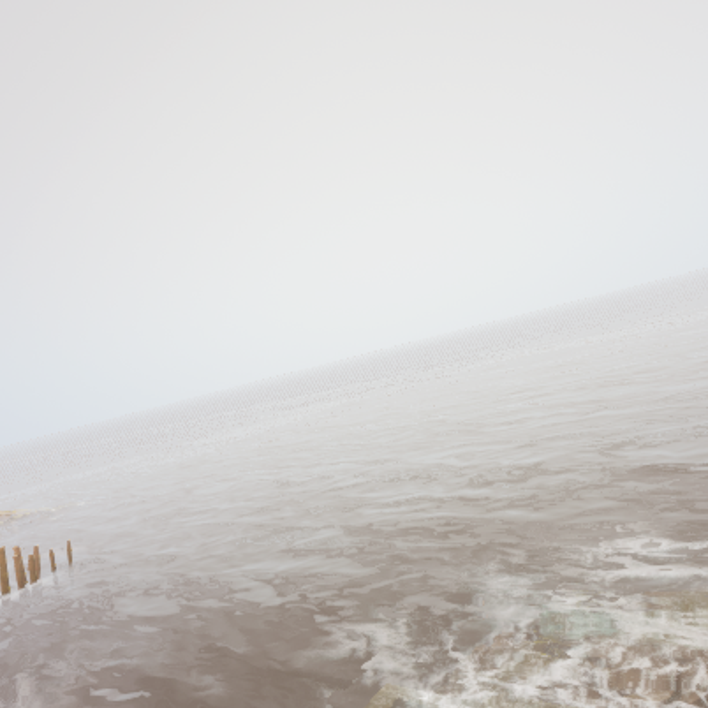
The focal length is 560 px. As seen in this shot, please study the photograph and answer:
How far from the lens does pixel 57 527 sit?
41267 millimetres

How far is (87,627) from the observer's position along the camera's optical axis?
1992 centimetres

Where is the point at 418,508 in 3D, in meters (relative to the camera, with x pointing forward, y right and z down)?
(24.70, 2.62, 6.49)

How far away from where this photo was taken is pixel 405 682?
1256 centimetres

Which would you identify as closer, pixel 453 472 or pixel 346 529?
pixel 346 529

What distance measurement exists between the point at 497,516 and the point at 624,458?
23.3 feet

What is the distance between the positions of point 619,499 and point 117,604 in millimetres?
18599

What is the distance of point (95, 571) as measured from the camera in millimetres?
26873

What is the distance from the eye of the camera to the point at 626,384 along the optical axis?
42.5m

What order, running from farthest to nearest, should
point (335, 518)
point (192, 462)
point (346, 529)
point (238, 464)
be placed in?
point (192, 462) → point (238, 464) → point (335, 518) → point (346, 529)

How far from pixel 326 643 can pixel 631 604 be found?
23.8 feet

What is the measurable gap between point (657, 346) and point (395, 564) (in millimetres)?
52510

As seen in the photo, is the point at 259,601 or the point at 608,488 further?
the point at 608,488

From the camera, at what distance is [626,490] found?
2091 centimetres

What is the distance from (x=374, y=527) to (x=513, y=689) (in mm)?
13142

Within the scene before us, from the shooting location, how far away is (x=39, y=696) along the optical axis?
1567 cm

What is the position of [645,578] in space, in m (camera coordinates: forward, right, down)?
(14.59, 6.97, 5.39)

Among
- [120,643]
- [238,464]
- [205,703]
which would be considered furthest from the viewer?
[238,464]

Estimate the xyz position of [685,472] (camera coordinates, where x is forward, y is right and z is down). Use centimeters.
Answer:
(2126, 1169, 417)

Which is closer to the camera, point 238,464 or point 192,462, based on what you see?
point 238,464

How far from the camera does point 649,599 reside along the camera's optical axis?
12.9 meters

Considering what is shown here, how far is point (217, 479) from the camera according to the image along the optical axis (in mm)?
44938

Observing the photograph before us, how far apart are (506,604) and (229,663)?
23.8 ft
